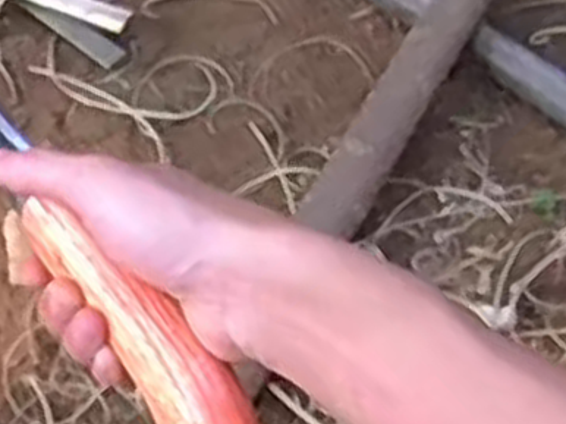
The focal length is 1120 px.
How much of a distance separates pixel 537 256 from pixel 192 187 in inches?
27.15

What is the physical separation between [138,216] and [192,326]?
4.8cm

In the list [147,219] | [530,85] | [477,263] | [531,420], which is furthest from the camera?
[530,85]

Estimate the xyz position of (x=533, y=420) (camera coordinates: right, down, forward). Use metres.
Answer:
(0.082, 0.068, 0.371)

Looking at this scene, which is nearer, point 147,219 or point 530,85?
point 147,219

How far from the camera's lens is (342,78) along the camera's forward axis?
3.953 feet

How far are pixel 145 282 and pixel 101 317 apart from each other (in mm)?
23

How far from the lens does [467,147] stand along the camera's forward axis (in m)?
1.15

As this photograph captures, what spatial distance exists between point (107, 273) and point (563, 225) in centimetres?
72.6

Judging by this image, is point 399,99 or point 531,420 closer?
point 531,420

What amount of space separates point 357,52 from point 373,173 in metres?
0.24

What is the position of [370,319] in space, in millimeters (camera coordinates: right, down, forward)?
(30, 37, 395)

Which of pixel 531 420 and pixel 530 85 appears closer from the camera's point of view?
pixel 531 420

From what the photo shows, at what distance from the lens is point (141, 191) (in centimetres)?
41.9

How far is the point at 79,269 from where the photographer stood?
1.477 feet

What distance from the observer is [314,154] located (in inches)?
44.55

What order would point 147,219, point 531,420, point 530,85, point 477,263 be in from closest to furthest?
point 531,420
point 147,219
point 477,263
point 530,85

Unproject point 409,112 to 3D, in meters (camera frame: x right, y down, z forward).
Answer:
(0.124, -0.097, 1.093)

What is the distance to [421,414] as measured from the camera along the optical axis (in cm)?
39.0

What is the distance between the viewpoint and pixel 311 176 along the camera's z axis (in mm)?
1109

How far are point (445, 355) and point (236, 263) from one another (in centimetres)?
8.1

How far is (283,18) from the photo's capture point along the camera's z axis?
1262 millimetres

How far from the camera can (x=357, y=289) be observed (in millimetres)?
397
